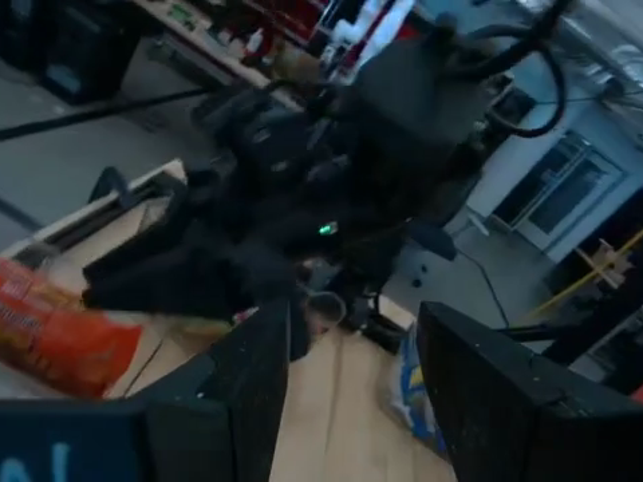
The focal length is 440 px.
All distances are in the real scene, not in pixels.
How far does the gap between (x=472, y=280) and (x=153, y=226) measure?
4.56m

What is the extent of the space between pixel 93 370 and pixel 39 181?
1973mm

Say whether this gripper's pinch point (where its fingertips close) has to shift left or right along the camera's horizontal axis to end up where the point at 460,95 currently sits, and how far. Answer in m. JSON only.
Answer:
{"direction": "right", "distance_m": 0.064}

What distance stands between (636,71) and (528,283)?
8.290ft

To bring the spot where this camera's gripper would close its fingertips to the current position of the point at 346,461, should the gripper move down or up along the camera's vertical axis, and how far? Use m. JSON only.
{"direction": "down", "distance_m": 0.246}

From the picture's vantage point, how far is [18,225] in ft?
5.43

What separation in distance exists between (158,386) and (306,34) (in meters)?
3.74

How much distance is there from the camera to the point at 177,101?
364.8 centimetres

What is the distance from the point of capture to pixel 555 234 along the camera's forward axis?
5.42 metres

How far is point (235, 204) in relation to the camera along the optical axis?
0.833 ft

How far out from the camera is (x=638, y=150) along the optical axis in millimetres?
5073

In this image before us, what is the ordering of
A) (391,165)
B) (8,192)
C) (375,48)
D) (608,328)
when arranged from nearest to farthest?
(391,165), (608,328), (8,192), (375,48)

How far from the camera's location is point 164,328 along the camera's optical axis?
516mm

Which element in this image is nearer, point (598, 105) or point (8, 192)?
point (8, 192)

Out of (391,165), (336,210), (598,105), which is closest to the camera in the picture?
(391,165)

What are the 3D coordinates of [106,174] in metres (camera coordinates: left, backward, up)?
(0.327, -0.657, 0.101)

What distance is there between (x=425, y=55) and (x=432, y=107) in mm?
31

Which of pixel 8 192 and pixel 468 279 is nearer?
pixel 8 192

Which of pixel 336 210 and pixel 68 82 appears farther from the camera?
pixel 68 82

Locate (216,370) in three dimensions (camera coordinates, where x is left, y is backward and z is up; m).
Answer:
(0.017, -0.068, -0.020)

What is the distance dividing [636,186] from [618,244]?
2.356ft

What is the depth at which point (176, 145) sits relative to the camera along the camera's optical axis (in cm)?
302.6

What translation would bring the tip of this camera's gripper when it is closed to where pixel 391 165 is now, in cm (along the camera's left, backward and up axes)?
(-2.8, -12.5, 6.1)

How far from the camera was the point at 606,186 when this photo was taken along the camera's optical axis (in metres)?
5.15

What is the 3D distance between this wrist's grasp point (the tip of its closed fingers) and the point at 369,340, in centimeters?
67.9

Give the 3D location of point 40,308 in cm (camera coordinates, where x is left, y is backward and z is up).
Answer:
(21.4, -32.7, -5.2)

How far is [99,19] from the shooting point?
2.50m
